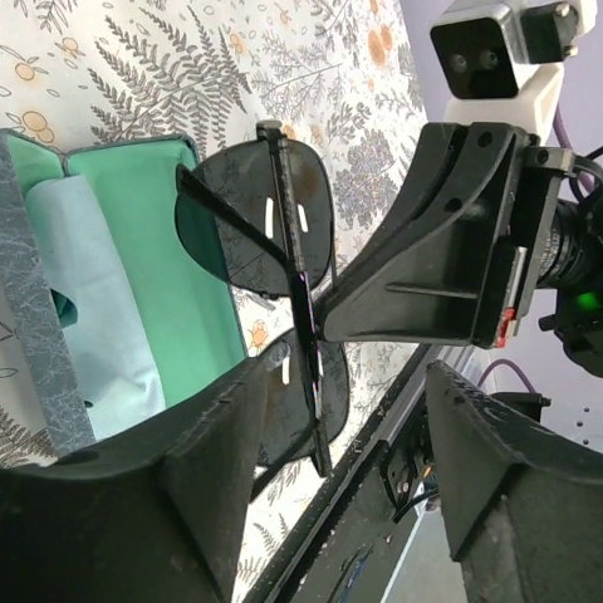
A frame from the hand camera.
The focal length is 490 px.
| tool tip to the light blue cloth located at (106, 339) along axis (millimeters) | 66 |
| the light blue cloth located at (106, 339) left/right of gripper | left |
